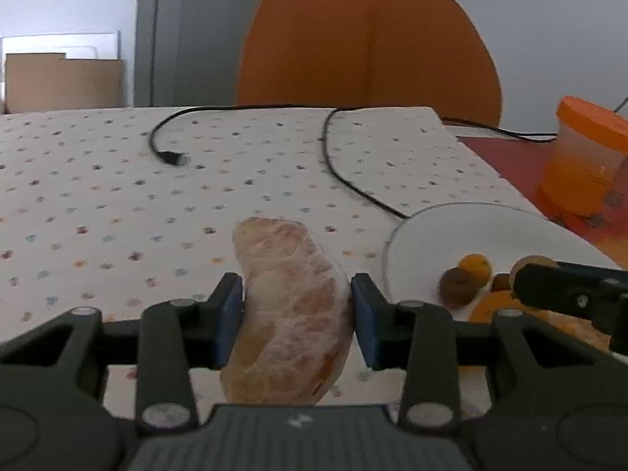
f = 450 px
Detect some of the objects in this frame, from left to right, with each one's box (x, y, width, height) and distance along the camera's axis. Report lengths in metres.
cardboard box: [5, 53, 118, 60], 1.364 m
black cable: [147, 104, 159, 62], 0.372 m
white plate: [384, 203, 234, 101], 0.288 m
small brown fruit: [438, 268, 47, 42], 0.261 m
small orange fruit: [457, 253, 36, 35], 0.275 m

